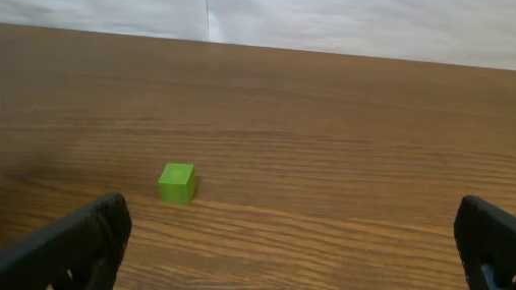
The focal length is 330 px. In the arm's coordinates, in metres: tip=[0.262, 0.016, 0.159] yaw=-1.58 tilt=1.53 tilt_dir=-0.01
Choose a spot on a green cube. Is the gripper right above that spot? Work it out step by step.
Green cube: at (177, 182)
Where the gripper would land: below the image
Gap right in the image ≈ -0.100 m
Gap up in the image ≈ 0.158 m
Image right, in the arm's axes = (cos(yaw), sin(yaw)) = (cos(-1.58), sin(-1.58)) = (-0.009, -1.000)
Image up, in the arm's axes = (-sin(yaw), cos(yaw)) = (1.000, -0.009)
Move = gap right · image right + gap up · image up = -0.100 · (-0.009, -1.000) + 0.158 · (1.000, -0.009) = (0.159, 0.099) m
Goal = tip + move = (0.262, 0.016) + (0.159, 0.099) = (0.421, 0.115) m
Distance to move = √(0.159² + 0.099²) = 0.187 m
Lined up (within 0.02 m)? 0.187 ≥ 0.02, so no
